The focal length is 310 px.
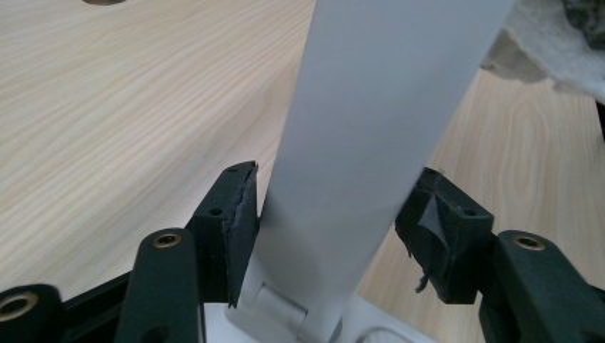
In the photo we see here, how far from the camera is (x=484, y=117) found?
26.6 cm

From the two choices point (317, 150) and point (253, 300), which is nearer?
point (317, 150)

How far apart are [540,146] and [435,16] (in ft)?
0.829

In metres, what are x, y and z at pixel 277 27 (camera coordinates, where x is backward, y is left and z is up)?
(-0.340, 0.027, 0.158)

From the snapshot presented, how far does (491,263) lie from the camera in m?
0.070

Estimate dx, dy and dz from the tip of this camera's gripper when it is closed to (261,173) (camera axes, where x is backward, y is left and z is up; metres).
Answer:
(-0.086, 0.036, 0.006)

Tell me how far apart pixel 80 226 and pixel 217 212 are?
13.4 centimetres

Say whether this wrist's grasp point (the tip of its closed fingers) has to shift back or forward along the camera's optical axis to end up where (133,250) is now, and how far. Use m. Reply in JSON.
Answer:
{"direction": "forward", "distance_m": 0.044}

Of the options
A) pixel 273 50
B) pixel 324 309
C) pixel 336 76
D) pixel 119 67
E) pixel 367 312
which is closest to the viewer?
pixel 336 76

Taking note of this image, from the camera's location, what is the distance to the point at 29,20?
298 millimetres

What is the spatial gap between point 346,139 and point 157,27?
1.053ft

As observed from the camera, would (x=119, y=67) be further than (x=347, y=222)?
Yes

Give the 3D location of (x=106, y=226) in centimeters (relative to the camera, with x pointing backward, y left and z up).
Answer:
(-16.5, 10.5, -2.9)

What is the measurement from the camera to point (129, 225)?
0.167 m

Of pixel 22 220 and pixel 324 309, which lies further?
pixel 22 220

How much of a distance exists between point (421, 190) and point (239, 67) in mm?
235

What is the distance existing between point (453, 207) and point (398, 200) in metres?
0.014

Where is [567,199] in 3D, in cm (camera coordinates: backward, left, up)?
(-21.2, -18.3, -1.9)

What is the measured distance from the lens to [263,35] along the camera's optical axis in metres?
0.325

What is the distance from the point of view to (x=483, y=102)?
282 millimetres

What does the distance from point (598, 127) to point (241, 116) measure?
1.021 ft

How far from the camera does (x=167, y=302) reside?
0.051 metres

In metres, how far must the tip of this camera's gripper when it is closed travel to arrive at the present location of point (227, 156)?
0.112

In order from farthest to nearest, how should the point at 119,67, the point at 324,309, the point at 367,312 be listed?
1. the point at 119,67
2. the point at 367,312
3. the point at 324,309

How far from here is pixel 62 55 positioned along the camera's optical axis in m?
0.266

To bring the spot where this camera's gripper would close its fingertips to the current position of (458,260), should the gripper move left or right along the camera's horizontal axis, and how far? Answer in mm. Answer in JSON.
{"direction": "right", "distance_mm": 28}

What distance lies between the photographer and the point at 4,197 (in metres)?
0.170
